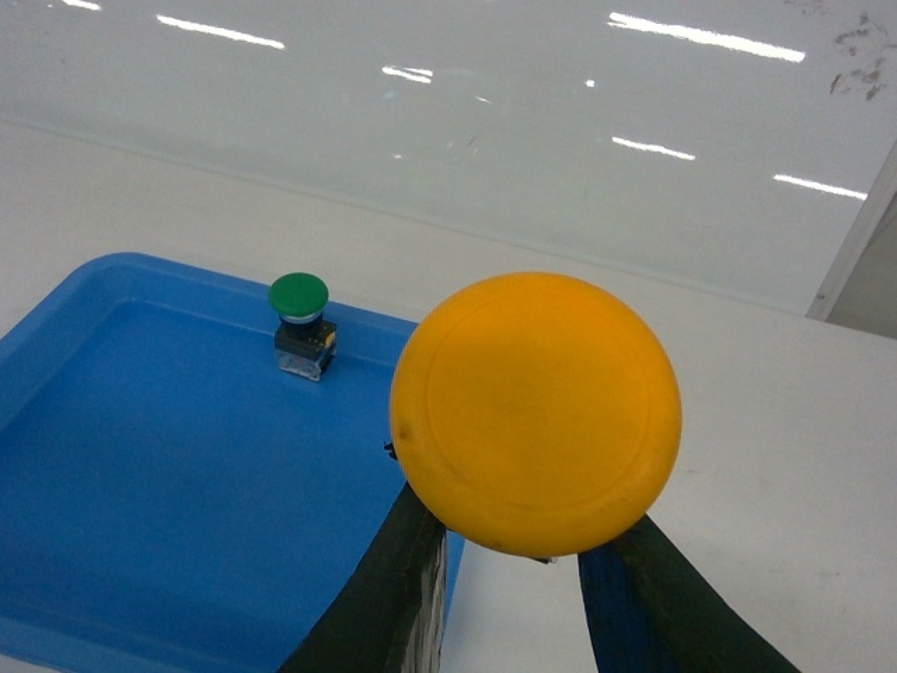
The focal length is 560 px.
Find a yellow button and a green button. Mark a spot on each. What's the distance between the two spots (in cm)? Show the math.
Yellow button: at (537, 412), depth: about 7.0 cm
Green button: at (297, 295), depth: about 35.6 cm
Gap in the image plane: about 12.0 cm
Depth gap = 35.6 - 7.0 = 28.6 cm
Total distance = sqrt(gap in the image plane^2 + depth gap^2) = sqrt(12.0^2 + 28.6^2) = 31.0 cm
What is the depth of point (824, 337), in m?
0.51
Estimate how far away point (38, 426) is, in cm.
36.0
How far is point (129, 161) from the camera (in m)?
0.56
